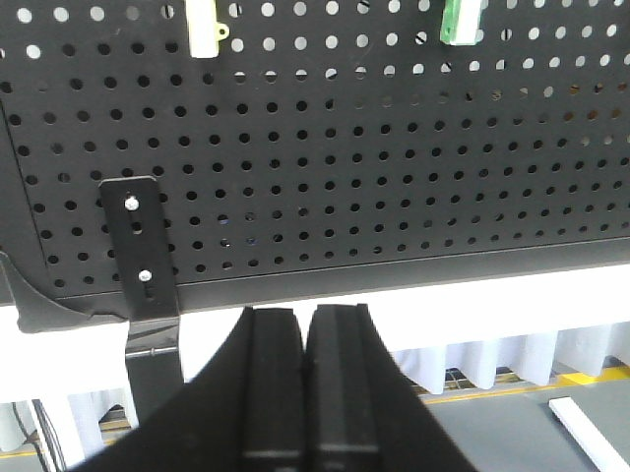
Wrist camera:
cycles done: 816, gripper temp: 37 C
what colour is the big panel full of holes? dark grey
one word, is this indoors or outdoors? indoors
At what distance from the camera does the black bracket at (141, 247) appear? 280 mm
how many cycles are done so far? 816 cycles
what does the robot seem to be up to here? approaching a perforated panel
